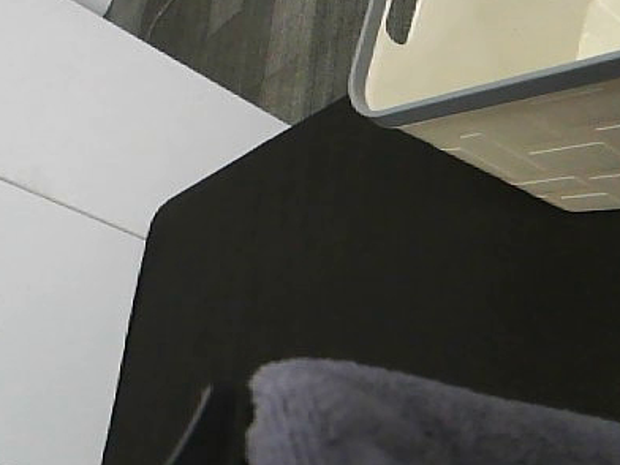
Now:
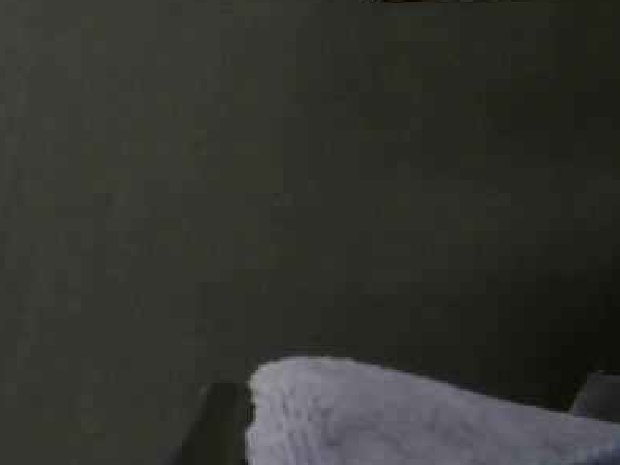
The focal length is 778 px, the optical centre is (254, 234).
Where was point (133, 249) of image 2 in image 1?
hidden
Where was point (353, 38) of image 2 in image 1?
[541, 248]
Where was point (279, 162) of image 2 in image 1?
[478, 368]
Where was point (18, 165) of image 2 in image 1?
[235, 366]
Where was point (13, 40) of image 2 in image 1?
[228, 252]
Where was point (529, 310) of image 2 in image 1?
out of view
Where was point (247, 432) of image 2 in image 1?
on the gripper
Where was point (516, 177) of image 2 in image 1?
out of view
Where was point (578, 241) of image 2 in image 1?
out of view
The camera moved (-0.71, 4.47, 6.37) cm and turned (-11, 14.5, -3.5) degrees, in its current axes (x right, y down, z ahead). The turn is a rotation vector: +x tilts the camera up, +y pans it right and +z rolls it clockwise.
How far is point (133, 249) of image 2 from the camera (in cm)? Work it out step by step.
In image 1: hidden, so can't triangulate
Depth by eye ~ 67.3 cm
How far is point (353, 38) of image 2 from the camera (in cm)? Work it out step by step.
In image 1: (541, 248)
Lens distortion: small
With the camera's turn undone = (541, 248) rotated by (11, -14.5, 3.5) degrees = (337, 111)
Parallax in y = 111 - 38 = 73 px
Pixels from centre = 111 - 234 = -123 px
Depth = (focal length * move down - pixels from centre * move ahead) / parallax = (778 * 4.47 - (-123) * 6.37) / 73 = (3477.66 - (-783.51)) / 73 = 4261.17 / 73 = 58.4 cm
